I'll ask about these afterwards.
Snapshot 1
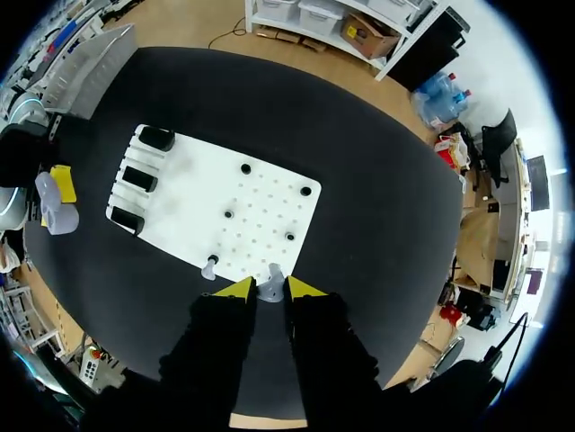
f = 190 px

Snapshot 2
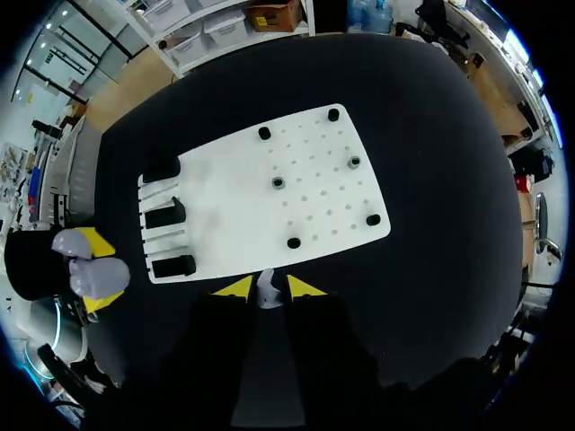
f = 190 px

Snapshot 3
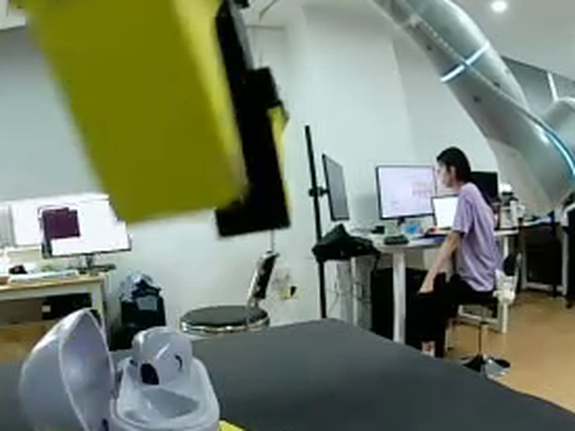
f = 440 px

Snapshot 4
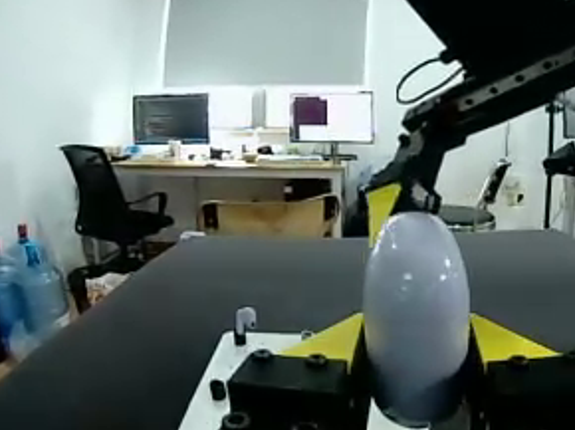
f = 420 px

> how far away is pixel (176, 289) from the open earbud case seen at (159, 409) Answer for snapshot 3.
284.7 centimeters.
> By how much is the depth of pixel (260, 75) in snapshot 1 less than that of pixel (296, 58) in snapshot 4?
259.9 centimeters.
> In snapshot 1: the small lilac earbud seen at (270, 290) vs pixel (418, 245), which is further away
Pixel (418, 245).
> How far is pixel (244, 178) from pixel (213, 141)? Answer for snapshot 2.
6.7 centimeters.
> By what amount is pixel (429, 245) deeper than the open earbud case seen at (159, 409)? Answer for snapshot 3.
237.2 centimeters.
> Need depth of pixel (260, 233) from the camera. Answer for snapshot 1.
23.4 centimeters.
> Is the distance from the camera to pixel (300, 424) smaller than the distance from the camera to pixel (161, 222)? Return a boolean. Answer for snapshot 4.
True
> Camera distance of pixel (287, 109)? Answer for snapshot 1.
25.0 centimeters.
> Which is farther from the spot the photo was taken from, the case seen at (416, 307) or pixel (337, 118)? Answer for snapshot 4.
Pixel (337, 118).
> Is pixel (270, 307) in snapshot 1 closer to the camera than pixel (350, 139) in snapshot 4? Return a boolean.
True
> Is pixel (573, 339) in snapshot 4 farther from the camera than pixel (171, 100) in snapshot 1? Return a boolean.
True
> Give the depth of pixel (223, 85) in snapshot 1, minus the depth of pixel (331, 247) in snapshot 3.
-210.3 centimeters.
